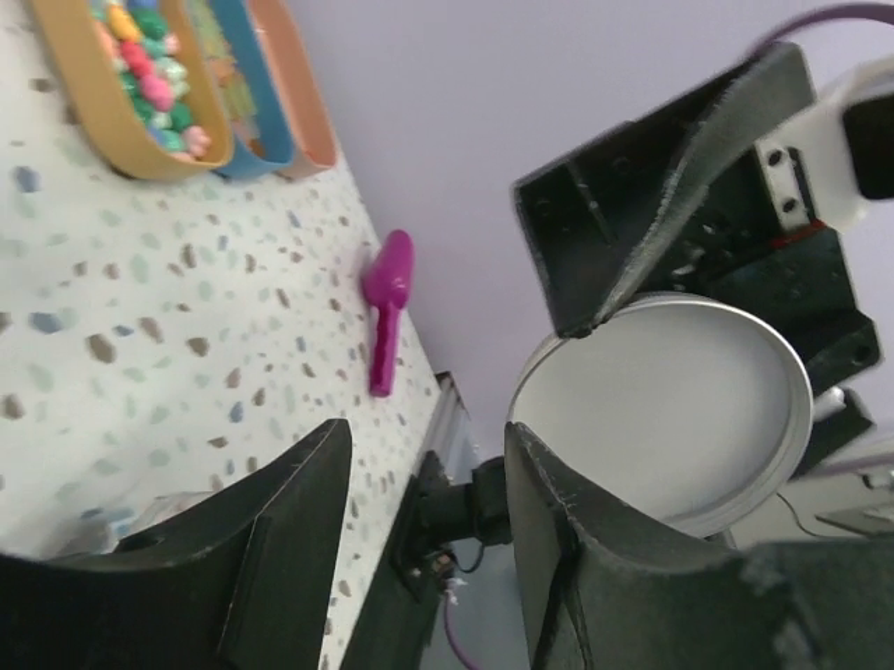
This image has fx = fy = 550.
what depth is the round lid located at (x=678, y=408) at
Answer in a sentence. In camera coordinates, the round lid located at (x=678, y=408) has a depth of 16.6 cm.
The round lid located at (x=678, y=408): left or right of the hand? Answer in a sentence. To center on the round lid located at (x=678, y=408), the arm must translate right.
